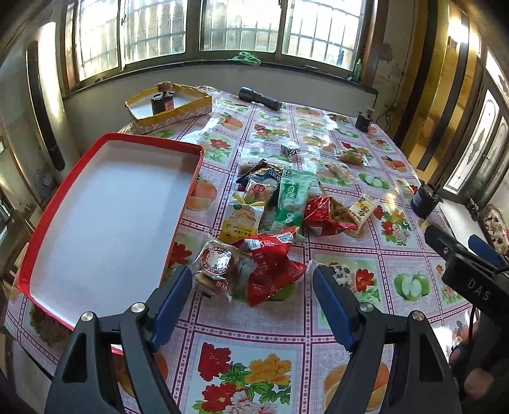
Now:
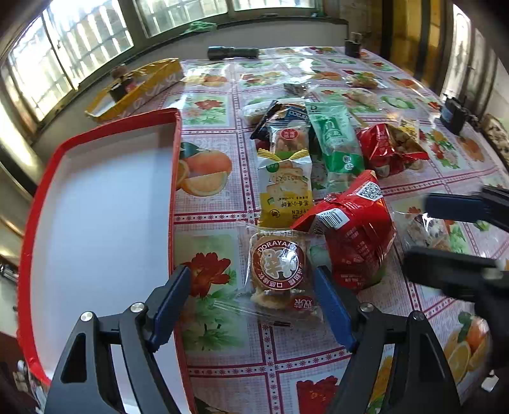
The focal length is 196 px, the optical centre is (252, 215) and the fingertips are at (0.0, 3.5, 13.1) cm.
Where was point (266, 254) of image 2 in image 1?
[212, 252]
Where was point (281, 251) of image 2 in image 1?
[220, 254]
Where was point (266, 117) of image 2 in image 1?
[252, 170]
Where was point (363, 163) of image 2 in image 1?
[301, 221]
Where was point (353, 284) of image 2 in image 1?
[258, 291]
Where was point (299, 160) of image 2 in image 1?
[255, 207]
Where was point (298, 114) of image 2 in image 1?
[274, 174]
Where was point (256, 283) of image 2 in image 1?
[200, 266]
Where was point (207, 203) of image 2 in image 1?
[191, 214]
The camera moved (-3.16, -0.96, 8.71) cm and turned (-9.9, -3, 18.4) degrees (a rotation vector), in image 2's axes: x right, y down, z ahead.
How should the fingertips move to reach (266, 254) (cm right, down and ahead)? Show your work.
In image 1: (212, 252)
Lens distortion: small
Without the rotation = (212, 252) rotated by (9.9, 3, -18.4) degrees = (231, 227)
Disparity in x = 231 − 266 = -35 px
Pixels from centre = 231 − 252 = -21 px
Depth = (focal length × move right − pixels from centre × move ahead) ÷ disparity = (196 × (-3.16) − (-21) × 8.71) ÷ (-35) = (-619.36 − (-182.91)) ÷ (-35) = -436.45 ÷ (-35) = 12.5 cm
Right of the camera = (x − centre x) × depth ÷ focal length = (266 − 252) × 12.5 ÷ 196 = 0.9 cm
Down from the camera = (y − centre y) × depth ÷ focal length = (254 − 215) × 12.5 ÷ 196 = 2.5 cm
From the fingertips = (right, down, depth) − fingertips = (0.9, 2.5, 12.5) − (0.0, 3.5, 13.1) = (0.9, -1.0, -0.6) cm
Would the fingertips close on that exact spot? maybe
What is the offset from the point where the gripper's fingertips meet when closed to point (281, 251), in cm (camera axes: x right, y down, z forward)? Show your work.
In image 1: (220, 254)
Lens distortion: small
Without the rotation = (220, 254) rotated by (9.9, 3, -18.4) degrees = (239, 226)
Disparity in x = 239 − 281 = -42 px
Pixels from centre = 239 − 252 = -13 px
Depth = (focal length × move right − pixels from centre × move ahead) ÷ disparity = (196 × (-3.16) − (-13) × 8.71) ÷ (-42) = (-619.36 − (-113.23)) ÷ (-42) = -506.13 ÷ (-42) = 12.1 cm
Right of the camera = (x − centre x) × depth ÷ focal length = (281 − 252) × 12.1 ÷ 196 = 1.8 cm
Down from the camera = (y − centre y) × depth ÷ focal length = (251 − 215) × 12.1 ÷ 196 = 2.2 cm
From the fingertips = (right, down, depth) − fingertips = (1.8, 2.2, 12.1) − (0.0, 3.5, 13.1) = (1.8, -1.3, -1.0) cm
Would the fingertips close on that exact spot? maybe
